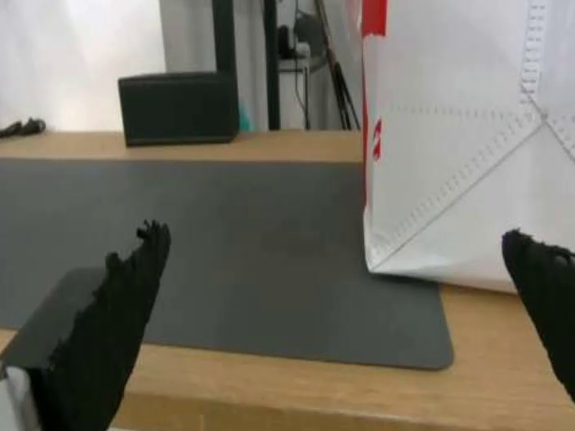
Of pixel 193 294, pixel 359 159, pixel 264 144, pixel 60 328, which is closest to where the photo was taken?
pixel 60 328

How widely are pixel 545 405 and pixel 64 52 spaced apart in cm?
102.0

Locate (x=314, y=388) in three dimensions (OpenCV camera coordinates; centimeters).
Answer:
(1.6, 7.6, 23.1)

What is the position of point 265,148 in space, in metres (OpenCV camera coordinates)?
(-0.039, -0.087, 0.706)

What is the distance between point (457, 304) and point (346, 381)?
0.107 meters

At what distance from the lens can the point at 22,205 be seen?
511 mm

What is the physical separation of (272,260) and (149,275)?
0.802 ft

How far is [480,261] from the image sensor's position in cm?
27.3

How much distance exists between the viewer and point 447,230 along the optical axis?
278 millimetres

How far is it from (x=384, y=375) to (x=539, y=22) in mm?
182

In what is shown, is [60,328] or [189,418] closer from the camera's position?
[60,328]

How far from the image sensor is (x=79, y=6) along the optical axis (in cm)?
88.9

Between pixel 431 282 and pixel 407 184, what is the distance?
0.226 feet

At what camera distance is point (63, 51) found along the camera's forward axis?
3.016 feet

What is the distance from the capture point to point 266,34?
1.472 metres

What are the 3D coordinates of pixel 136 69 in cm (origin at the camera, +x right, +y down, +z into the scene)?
(-33.1, -24.0, 89.7)

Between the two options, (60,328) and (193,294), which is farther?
(193,294)

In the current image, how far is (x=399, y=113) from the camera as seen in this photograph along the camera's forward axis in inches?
10.78

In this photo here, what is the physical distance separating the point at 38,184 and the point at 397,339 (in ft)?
1.822

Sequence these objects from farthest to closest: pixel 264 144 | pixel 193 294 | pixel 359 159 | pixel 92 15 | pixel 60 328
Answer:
pixel 92 15, pixel 264 144, pixel 359 159, pixel 193 294, pixel 60 328

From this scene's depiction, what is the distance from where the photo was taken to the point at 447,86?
10.15 inches

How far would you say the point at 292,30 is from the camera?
2.196 metres

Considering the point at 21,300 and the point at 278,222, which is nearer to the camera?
the point at 21,300
